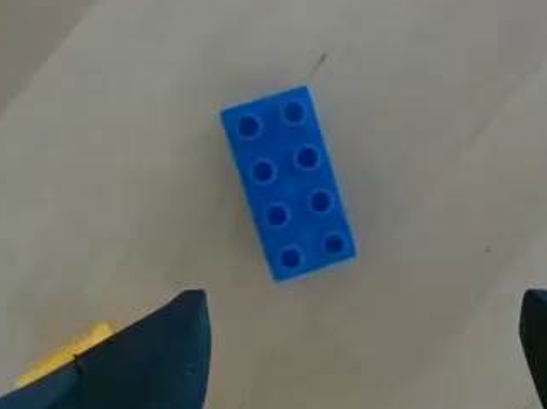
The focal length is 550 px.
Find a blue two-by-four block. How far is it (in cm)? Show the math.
Position in the image: (290, 183)
Opposite edges: (263, 98), (314, 270)
Size in the image = sqrt((314 - 263)^2 + (270 - 98)^2) = 179 px
Real size: about 6.3 cm
Depth = focal length * real size / size in the image = 550 * 6.3 / 179 = 19.4 cm
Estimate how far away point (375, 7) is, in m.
0.214
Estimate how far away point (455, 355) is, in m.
0.238
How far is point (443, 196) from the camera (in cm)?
22.8
